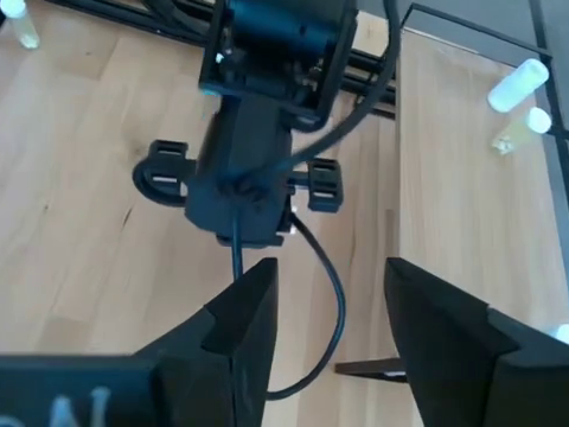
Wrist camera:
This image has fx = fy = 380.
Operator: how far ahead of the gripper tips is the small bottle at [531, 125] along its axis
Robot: 309 millimetres
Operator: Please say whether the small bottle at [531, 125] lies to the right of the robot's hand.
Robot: yes
